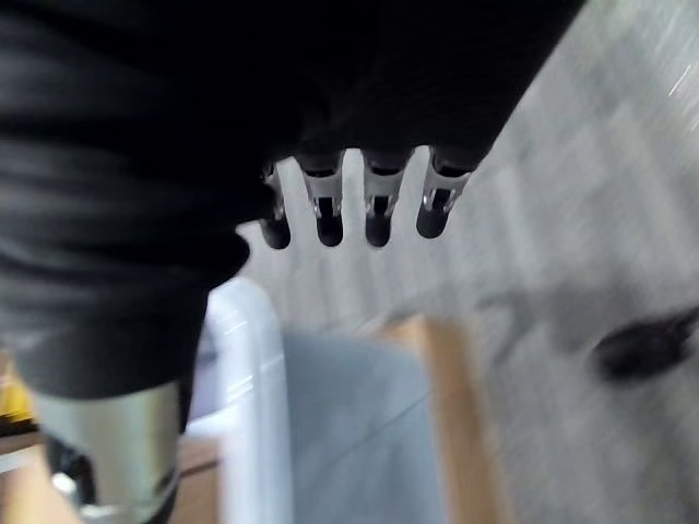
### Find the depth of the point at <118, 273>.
Maybe 0.069 meters.

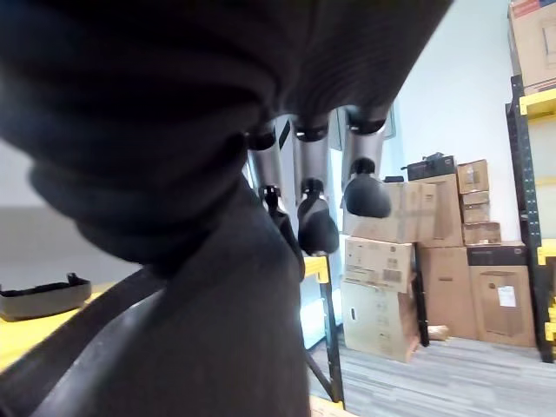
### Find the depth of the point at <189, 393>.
Maybe 0.071 meters.

